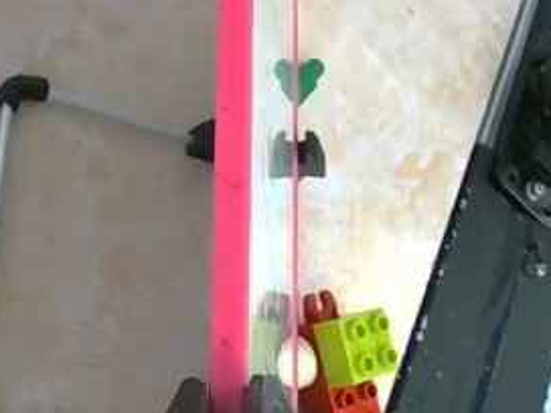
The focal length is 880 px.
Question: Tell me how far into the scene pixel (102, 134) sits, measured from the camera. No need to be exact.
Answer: ~41 cm

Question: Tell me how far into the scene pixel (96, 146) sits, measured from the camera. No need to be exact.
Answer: ~40 cm

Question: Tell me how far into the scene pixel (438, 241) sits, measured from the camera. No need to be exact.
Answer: ~54 cm

